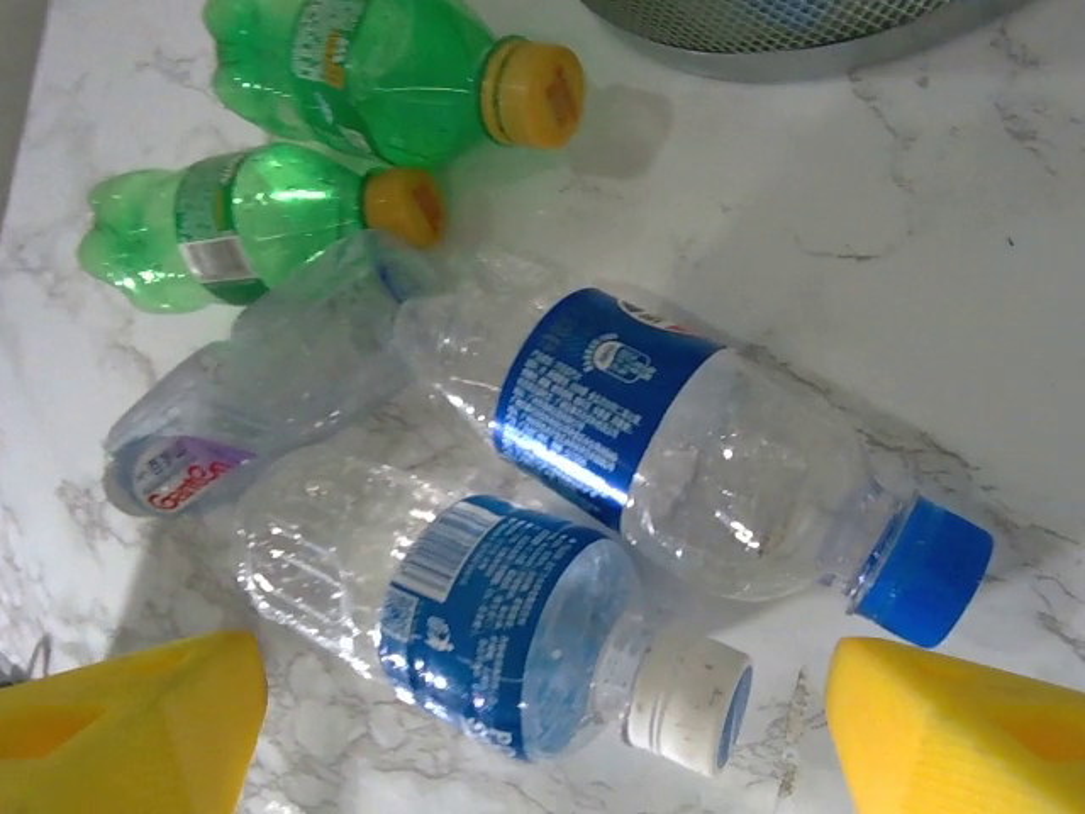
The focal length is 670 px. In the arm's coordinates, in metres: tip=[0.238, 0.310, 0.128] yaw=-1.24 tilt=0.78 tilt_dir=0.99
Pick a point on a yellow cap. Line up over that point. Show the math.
Yellow cap: at (533, 80)
Spot straight below the gripper: (754, 594)
Gap right in the image: about -0.045 m
Gap up in the image: about 0.148 m
Image right, in the arm's axes = (cos(yaw), sin(yaw)) = (cos(-1.24), sin(-1.24)) = (0.325, -0.946)
Image up, in the arm's axes = (-sin(yaw), cos(yaw)) = (0.946, 0.325)
Move = gap right * image right + gap up * image up = -0.045 * (0.325, -0.946) + 0.148 * (0.946, 0.325) = (0.125, 0.091) m
New position = tip + move = (0.238, 0.310) + (0.125, 0.091) = (0.363, 0.401) m
Length of the move = sqrt(0.125^2 + 0.091^2) = 0.155 m
Lined up before the move (within 0.02 m)? 0.155 >= 0.02, so no
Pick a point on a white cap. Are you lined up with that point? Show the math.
White cap: at (690, 687)
Spot straight below the gripper: (754, 594)
Gap right in the image: about -0.005 m
Gap up in the image: about -0.017 m
Image right, in the arm's axes = (cos(yaw), sin(yaw)) = (cos(-1.24), sin(-1.24)) = (0.325, -0.946)
Image up, in the arm's axes = (-sin(yaw), cos(yaw)) = (0.946, 0.325)
Move = gap right * image right + gap up * image up = -0.005 * (0.325, -0.946) + (-0.017) * (0.946, 0.325) = (-0.018, -0.001) m
New position = tip + move = (0.238, 0.310) + (-0.018, -0.001) = (0.220, 0.309) m
Length of the move = sqrt((-0.018)^2 + (-0.001)^2) = 0.018 m
Lined up (within 0.02 m)? 0.018 < 0.02, so yes
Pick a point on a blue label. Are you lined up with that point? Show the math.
Blue label: at (600, 368)
Spot straight below the gripper: (754, 594)
Gap right in the image: about -0.020 m
Gap up in the image: about 0.056 m
Image right, in the arm's axes = (cos(yaw), sin(yaw)) = (cos(-1.24), sin(-1.24)) = (0.325, -0.946)
Image up, in the arm's axes = (-sin(yaw), cos(yaw)) = (0.946, 0.325)
Move = gap right * image right + gap up * image up = -0.020 * (0.325, -0.946) + 0.056 * (0.946, 0.325) = (0.046, 0.037) m
New position = tip + move = (0.238, 0.310) + (0.046, 0.037) = (0.284, 0.347) m
Length of the move = sqrt(0.046^2 + 0.037^2) = 0.059 m
Lined up (within 0.02 m)? 0.059 >= 0.02, so no
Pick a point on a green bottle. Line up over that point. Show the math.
Green bottle: at (216, 229)
Spot straight below the gripper: (754, 594)
Gap right in the image: about -0.173 m
Gap up in the image: about 0.125 m
Image right, in the arm's axes = (cos(yaw), sin(yaw)) = (cos(-1.24), sin(-1.24)) = (0.325, -0.946)
Image up, in the arm's axes = (-sin(yaw), cos(yaw)) = (0.946, 0.325)
Move = gap right * image right + gap up * image up = -0.173 * (0.325, -0.946) + 0.125 * (0.946, 0.325) = (0.062, 0.204) m
New position = tip + move = (0.238, 0.310) + (0.062, 0.204) = (0.300, 0.514) m
Length of the move = sqrt(0.062^2 + 0.204^2) = 0.213 m
Lined up before the move (within 0.02 m)? 0.213 >= 0.02, so no
